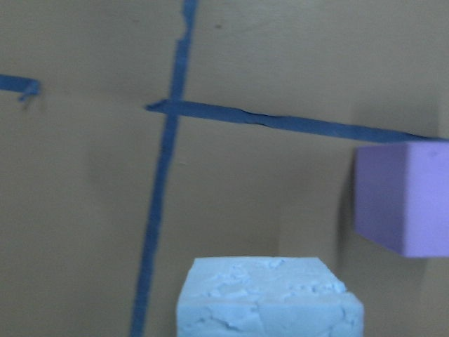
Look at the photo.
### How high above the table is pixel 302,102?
0.000 m

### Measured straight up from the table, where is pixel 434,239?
0.065 m

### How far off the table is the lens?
0.221 m

